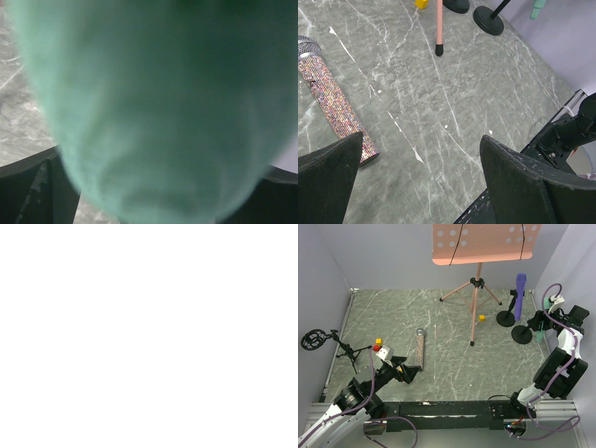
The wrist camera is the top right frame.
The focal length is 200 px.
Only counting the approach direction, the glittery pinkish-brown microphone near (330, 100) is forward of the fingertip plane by 5 in.
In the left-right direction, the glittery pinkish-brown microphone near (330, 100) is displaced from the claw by 5 in left.
